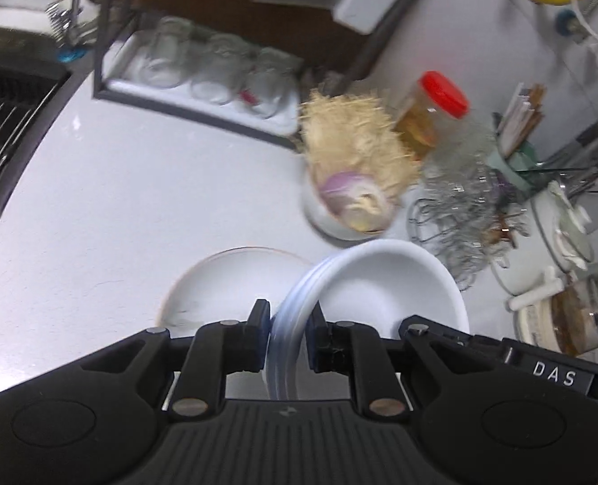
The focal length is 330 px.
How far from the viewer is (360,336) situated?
9.8cm

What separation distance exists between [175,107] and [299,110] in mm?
178

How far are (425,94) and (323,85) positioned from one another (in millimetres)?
175

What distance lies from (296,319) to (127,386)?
79 mm

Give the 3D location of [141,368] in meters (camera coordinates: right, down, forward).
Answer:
(-0.038, 0.031, 0.070)

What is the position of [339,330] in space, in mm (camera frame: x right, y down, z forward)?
(13, 29, 108)

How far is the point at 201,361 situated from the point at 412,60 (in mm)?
544

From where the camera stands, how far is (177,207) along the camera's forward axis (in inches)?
12.95

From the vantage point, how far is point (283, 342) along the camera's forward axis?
5.12 inches

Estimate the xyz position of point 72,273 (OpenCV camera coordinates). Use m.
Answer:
(-0.200, 0.030, 0.247)

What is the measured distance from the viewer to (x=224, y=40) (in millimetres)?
360

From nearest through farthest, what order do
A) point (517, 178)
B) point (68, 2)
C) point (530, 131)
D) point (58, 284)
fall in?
point (58, 284) → point (68, 2) → point (530, 131) → point (517, 178)

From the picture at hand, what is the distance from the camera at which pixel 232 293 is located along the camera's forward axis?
0.308 m

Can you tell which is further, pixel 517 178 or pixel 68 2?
pixel 517 178

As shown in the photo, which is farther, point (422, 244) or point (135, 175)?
point (422, 244)

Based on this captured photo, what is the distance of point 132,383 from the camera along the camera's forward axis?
6.3 centimetres

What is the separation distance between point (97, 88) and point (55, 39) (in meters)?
0.169

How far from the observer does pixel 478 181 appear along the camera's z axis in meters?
0.443

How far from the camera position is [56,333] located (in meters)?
0.218

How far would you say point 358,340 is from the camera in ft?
0.309

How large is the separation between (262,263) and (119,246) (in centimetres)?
13.8

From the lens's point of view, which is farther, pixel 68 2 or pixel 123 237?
pixel 68 2

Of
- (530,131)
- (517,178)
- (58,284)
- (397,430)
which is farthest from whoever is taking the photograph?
(517,178)
